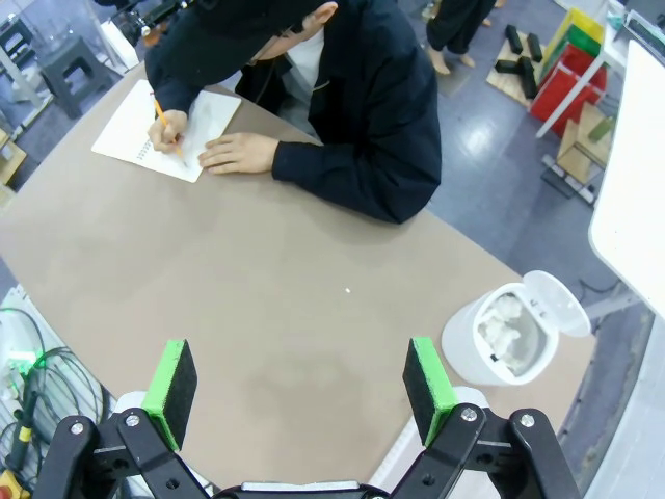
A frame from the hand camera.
If I'm looking through this camera, how far away is pixel (x=308, y=343), in m? Digits only.
0.591
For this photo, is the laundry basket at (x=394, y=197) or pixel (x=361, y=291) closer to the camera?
no laundry basket in view
